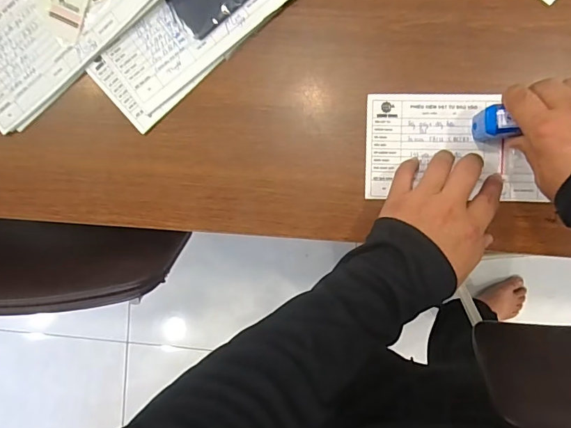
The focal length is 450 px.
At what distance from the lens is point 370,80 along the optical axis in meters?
0.42

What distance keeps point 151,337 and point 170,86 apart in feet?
3.14

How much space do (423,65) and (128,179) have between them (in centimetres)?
30.8

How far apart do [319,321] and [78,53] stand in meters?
0.35

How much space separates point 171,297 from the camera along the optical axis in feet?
4.06

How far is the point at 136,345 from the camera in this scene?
1.25m

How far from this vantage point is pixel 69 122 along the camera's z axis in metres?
0.47

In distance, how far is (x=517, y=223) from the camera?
1.319ft

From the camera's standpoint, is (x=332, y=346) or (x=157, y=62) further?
(x=157, y=62)

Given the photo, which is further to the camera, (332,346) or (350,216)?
(350,216)

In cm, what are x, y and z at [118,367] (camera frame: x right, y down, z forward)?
(-43.8, 40.9, 123.6)

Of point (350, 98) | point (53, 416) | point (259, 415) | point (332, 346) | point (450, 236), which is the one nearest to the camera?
point (259, 415)

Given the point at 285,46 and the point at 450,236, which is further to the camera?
the point at 285,46

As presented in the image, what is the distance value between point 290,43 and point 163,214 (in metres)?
0.21

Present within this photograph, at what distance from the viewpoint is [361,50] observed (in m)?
0.42

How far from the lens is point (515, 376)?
0.42 m

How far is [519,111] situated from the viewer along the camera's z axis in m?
0.32

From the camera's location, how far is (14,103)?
473 mm

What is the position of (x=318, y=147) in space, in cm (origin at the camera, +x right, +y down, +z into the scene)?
(3.3, -6.3, 42.8)

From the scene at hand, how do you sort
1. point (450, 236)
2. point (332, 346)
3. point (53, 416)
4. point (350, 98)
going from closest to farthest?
1. point (332, 346)
2. point (450, 236)
3. point (350, 98)
4. point (53, 416)

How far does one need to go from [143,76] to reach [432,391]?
1.388 ft

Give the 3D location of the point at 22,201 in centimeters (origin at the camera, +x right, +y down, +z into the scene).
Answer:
(-26.6, -1.3, 48.6)

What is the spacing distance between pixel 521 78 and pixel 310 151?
8.15 inches
